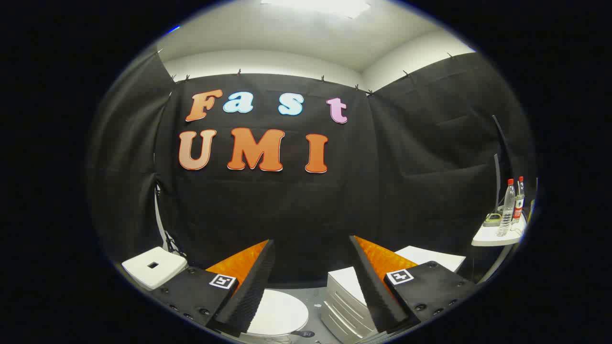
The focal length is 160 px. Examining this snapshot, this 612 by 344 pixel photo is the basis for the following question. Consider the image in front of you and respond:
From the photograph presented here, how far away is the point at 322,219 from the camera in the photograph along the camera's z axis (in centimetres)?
119.0

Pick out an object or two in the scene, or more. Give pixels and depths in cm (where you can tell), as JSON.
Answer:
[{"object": "toilet lid", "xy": [279, 313]}, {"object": "black cloth wall", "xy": [297, 209], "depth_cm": 113.8}, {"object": "small white worktop", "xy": [492, 238]}]

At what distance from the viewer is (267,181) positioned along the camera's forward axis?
3.551 feet

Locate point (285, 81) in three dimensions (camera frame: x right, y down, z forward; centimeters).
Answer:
(-23.2, -101.3, 116.7)

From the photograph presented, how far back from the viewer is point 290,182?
1.13m

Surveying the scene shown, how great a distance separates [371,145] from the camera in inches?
53.93

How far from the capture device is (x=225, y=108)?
996mm

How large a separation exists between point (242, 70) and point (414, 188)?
2.17 meters

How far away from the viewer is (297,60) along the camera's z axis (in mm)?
1509

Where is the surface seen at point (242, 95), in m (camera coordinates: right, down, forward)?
(-0.570, -0.784, 1.038)

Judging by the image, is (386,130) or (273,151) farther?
(386,130)

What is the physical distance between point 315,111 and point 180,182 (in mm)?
1311

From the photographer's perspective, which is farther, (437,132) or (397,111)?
(397,111)

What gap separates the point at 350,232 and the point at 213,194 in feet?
3.79

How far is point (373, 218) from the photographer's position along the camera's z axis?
4.313 feet

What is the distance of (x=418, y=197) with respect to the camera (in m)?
1.02

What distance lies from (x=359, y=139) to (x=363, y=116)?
0.30m

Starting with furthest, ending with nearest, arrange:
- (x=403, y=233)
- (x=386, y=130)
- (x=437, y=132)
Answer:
1. (x=386, y=130)
2. (x=403, y=233)
3. (x=437, y=132)
